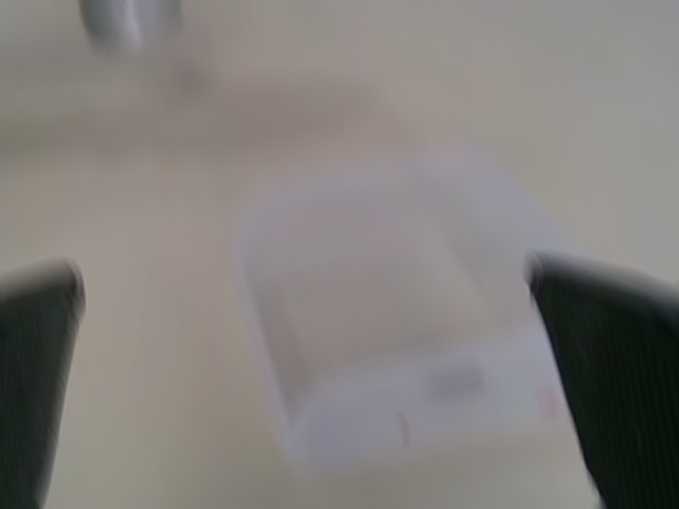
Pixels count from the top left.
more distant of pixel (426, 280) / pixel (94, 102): pixel (94, 102)
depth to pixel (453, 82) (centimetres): 39.8
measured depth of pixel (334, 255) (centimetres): 28.2
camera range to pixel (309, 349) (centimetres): 24.4
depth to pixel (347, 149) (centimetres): 34.9
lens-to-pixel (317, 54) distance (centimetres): 43.7
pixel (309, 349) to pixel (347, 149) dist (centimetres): 13.9
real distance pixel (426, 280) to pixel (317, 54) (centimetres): 22.4
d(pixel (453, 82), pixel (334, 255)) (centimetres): 17.0
